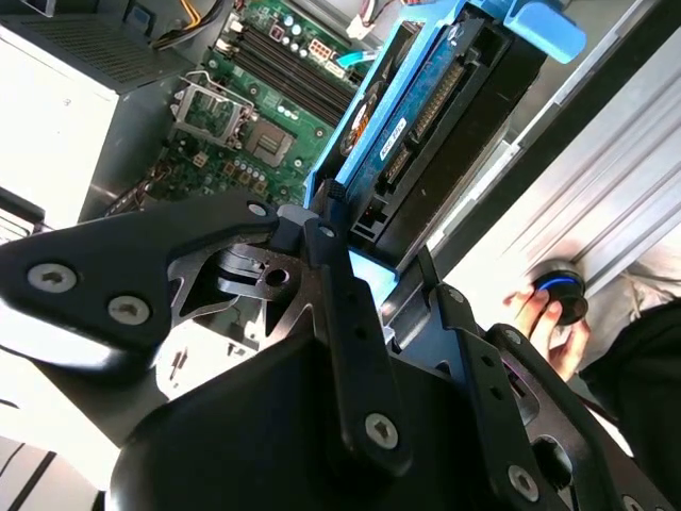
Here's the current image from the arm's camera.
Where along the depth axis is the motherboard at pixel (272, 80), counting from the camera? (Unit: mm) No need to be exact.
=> 393 millimetres
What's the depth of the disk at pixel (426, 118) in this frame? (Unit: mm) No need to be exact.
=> 125 millimetres
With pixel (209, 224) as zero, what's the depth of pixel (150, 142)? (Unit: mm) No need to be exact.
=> 300 millimetres
